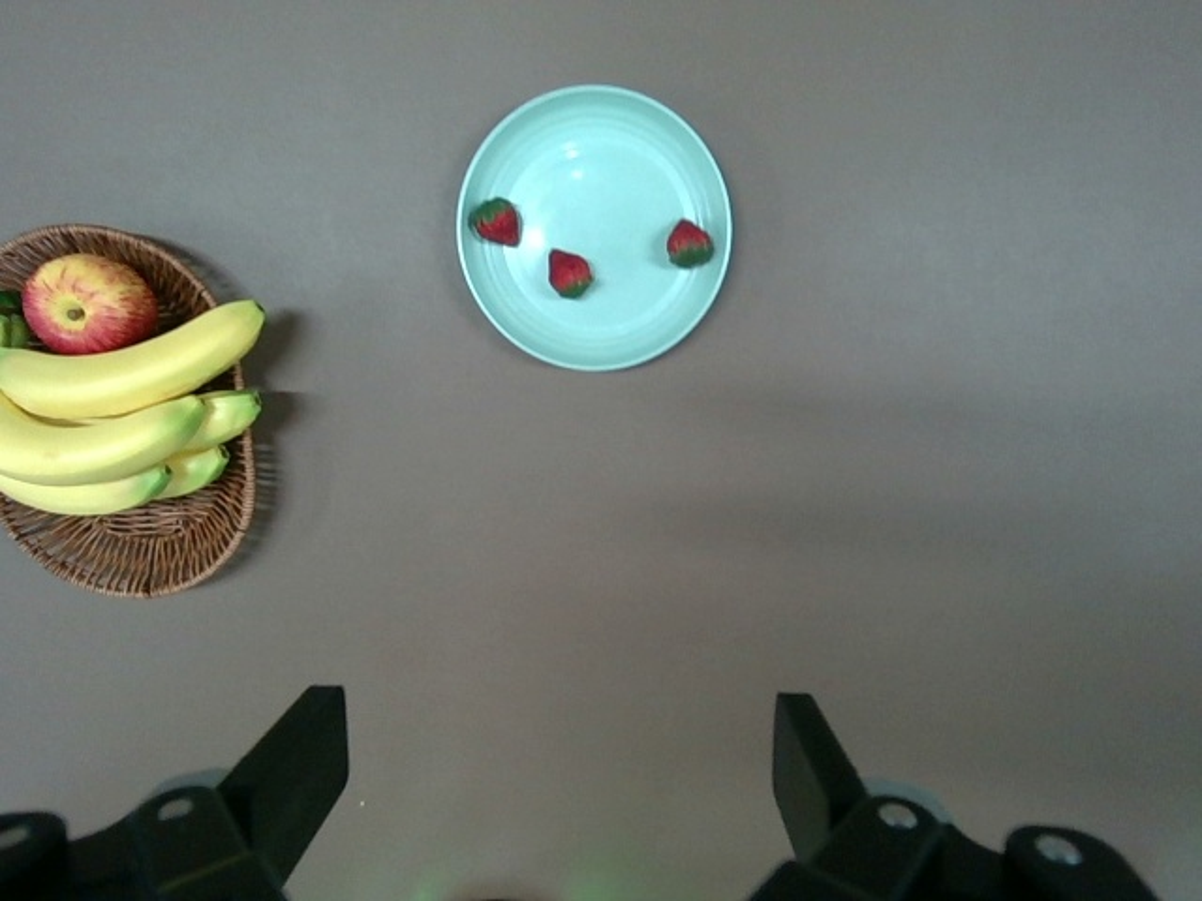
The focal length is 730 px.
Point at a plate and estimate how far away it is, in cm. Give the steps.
Location: (598, 167)
Opposite edges: (594, 85), (594, 370)
Size in pixels = 370 - 85 = 285 px
Actual size: about 20.0 cm
Depth = focal length * actual size / size in pixels = 730 * 20.0 / 285 = 51.2 cm
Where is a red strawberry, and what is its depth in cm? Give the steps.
Location: (494, 220)
Opposite edges: (470, 221), (519, 221)
Size in pixels = 519 - 470 = 49 px
Actual size: about 3.5 cm
Depth = focal length * actual size / size in pixels = 730 * 3.5 / 49 = 52.1 cm
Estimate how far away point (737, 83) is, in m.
0.529
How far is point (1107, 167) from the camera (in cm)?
55.1
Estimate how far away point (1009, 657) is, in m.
0.638
